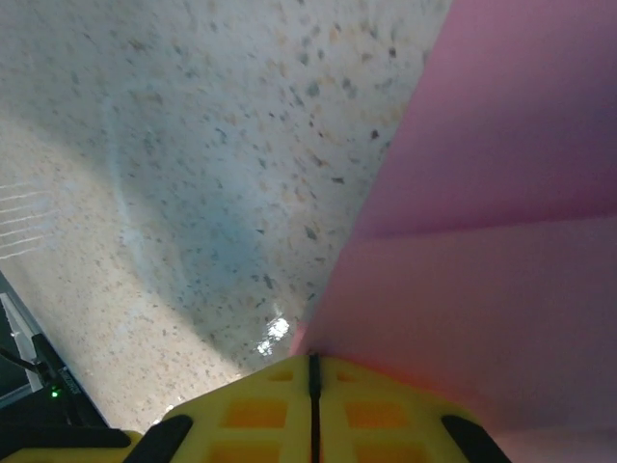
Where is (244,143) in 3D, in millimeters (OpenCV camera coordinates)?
(-18, -26, 105)

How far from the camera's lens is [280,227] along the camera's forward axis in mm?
106

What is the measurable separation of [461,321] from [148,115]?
122mm

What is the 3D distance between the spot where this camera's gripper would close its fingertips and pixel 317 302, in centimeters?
2.0

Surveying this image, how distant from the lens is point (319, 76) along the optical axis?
8.3 cm

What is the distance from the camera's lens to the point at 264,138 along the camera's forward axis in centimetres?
10.0

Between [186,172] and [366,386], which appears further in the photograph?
[186,172]

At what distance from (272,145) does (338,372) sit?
5.8cm

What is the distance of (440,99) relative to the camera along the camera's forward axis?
6.7 centimetres

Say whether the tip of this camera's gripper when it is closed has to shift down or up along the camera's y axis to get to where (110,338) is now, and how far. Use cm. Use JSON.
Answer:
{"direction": "down", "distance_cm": 3.4}

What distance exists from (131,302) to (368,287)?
0.528 feet

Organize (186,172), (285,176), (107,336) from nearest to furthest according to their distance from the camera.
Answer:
(285,176) → (186,172) → (107,336)

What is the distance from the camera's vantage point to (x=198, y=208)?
0.131m

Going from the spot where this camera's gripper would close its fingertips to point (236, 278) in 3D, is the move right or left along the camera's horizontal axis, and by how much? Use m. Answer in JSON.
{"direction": "left", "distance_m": 0.026}

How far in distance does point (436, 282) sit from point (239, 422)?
0.047 metres

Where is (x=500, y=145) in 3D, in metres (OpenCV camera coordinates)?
(0.032, -0.015, 0.063)

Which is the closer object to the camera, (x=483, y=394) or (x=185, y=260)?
(x=483, y=394)

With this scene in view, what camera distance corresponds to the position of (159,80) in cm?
12.4

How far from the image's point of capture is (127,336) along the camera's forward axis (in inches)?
8.86

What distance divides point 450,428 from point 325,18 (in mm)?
80

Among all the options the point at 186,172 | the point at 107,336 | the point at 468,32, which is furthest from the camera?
the point at 107,336

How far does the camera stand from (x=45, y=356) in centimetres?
41.4

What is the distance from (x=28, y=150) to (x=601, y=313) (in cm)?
31.4

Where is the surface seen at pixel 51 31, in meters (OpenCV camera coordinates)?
(-0.118, -0.093, 0.171)

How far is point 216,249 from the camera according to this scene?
13.1 cm

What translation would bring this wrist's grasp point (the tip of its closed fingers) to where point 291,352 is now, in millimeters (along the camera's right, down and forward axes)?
(-7, 3, 27)

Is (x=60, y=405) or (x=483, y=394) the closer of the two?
(x=483, y=394)
